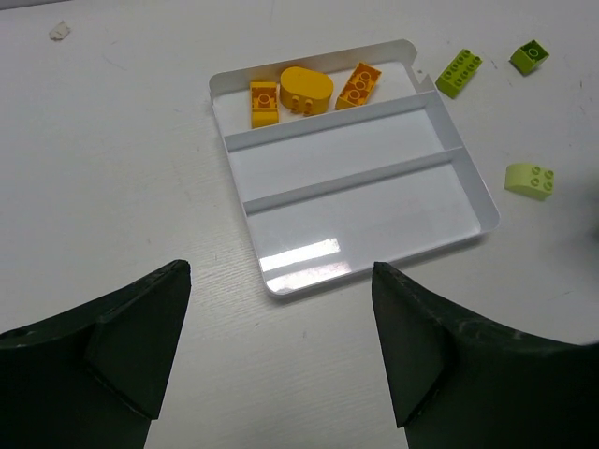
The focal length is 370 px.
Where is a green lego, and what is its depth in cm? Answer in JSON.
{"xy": [462, 67], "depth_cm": 47.6}
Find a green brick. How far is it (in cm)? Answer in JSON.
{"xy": [529, 56], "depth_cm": 49.3}
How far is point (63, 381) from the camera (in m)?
0.069
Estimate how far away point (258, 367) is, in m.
0.358
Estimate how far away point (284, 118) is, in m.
0.446
